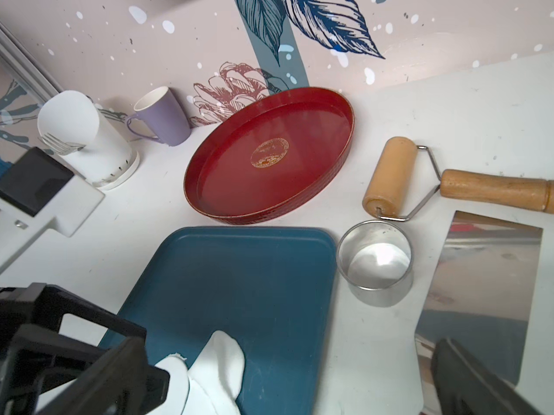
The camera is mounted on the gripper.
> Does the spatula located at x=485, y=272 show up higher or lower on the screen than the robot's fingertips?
higher
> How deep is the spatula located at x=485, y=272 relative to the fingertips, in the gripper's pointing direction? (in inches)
approx. 5.5 inches
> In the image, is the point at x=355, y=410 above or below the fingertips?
below
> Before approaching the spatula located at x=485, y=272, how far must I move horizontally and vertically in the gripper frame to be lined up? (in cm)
17.2 centimetres right, 9.2 centimetres down
